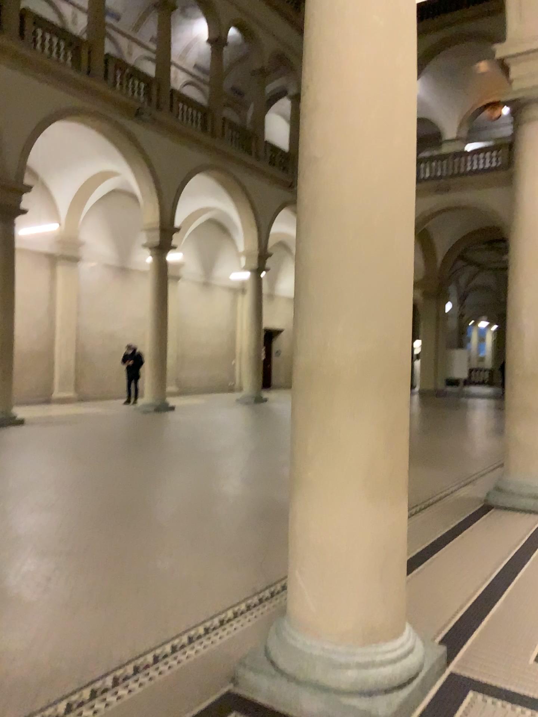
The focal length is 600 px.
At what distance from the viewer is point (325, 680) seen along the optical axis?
2.43 m

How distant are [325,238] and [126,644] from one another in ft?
7.09

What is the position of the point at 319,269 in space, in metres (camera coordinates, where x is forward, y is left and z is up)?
(2.54, -0.22, 0.35)

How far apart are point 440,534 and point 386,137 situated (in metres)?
3.44

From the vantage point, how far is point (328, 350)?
250cm

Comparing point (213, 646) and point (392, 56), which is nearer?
point (392, 56)

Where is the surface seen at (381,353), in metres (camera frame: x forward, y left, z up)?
(2.51, -0.48, -0.01)

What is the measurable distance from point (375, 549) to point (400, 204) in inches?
57.4

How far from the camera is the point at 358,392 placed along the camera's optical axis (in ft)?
8.14

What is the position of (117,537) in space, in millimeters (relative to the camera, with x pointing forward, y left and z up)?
(4461, 1122, -1398)

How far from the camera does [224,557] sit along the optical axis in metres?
4.16

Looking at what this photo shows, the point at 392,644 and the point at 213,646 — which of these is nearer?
the point at 392,644

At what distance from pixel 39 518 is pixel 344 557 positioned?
126 inches

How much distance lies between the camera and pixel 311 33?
8.59ft

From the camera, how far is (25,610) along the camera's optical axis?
10.6ft

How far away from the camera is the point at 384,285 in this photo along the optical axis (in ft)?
8.23

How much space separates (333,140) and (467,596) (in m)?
2.79

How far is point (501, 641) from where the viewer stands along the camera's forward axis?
3055mm

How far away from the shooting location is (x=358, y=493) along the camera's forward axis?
248 centimetres

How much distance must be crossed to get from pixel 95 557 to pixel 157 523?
31.0 inches
